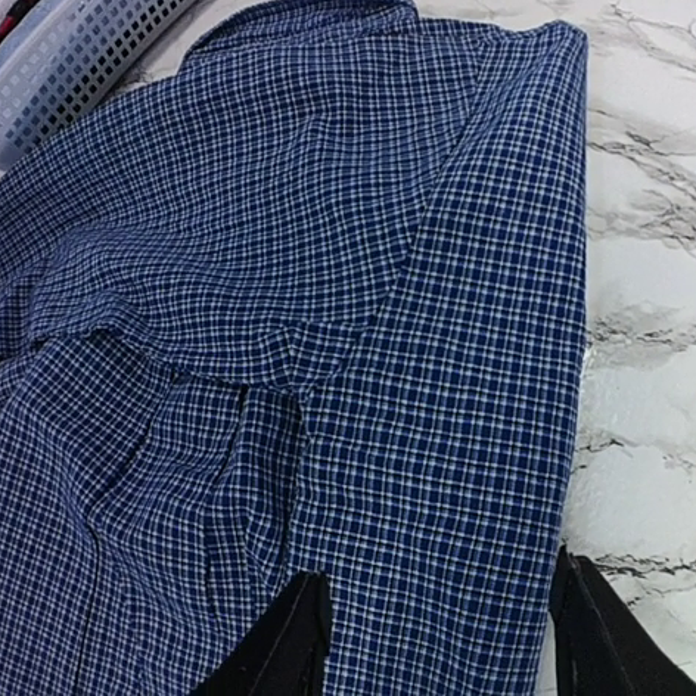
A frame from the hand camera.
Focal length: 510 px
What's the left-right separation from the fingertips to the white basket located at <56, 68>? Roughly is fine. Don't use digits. left: twenty-seven centimetres
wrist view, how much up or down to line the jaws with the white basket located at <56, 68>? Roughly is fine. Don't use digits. up: fifteen centimetres
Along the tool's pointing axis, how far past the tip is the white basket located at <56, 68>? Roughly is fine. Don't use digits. twenty-eight centimetres
